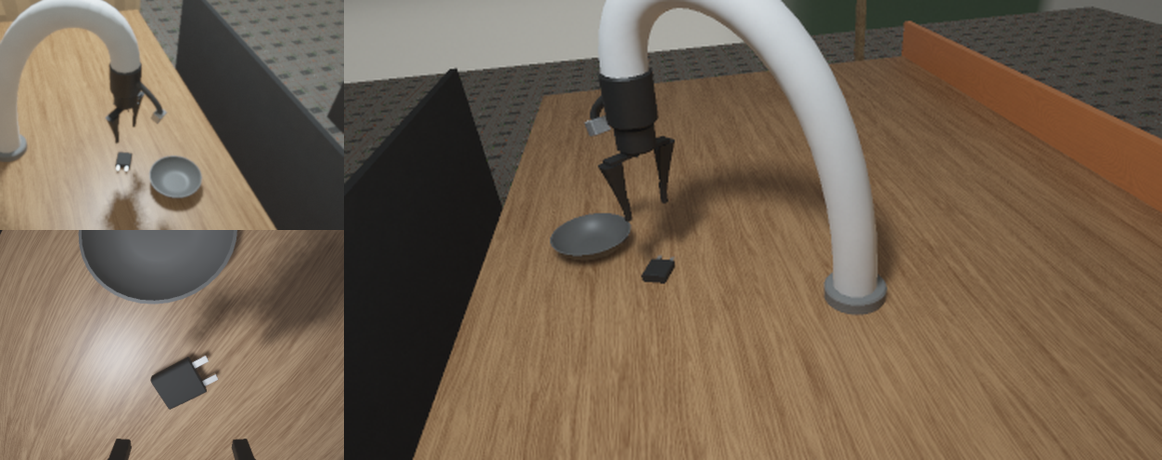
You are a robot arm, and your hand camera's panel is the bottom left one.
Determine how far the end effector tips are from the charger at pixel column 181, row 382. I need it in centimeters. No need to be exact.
10 centimeters

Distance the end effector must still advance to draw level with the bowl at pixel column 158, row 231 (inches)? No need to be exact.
4 inches

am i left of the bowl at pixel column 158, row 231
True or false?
false

